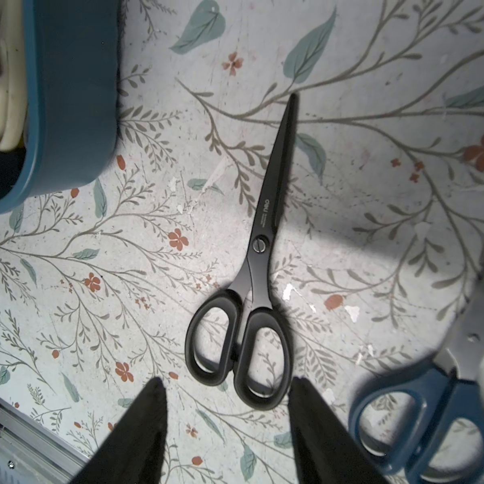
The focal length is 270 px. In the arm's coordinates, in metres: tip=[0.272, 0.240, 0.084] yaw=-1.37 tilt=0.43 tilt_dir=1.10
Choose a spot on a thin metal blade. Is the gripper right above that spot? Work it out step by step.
Thin metal blade: pixel (473, 330)
Going straight down, the gripper lands at: (275, 303)
Gap right in the picture ~ 0.096 m
Gap up in the picture ~ 0.004 m
Picture right, in the arm's axes = (cos(yaw), sin(yaw)) = (cos(-1.37), sin(-1.37)) = (0.199, -0.980)
Picture up, in the arm's axes = (-sin(yaw), cos(yaw)) = (0.980, 0.199)
Move = gap right * picture right + gap up * picture up = 0.096 * (0.199, -0.980) + 0.004 * (0.980, 0.199) = (0.023, -0.093) m
Goal = tip + move = (0.272, 0.240) + (0.023, -0.093) = (0.295, 0.147) m
Distance to move = sqrt(0.023**2 + (-0.093)**2) = 0.096 m
Lined up (within 0.02 m)? 0.096 >= 0.02, so no
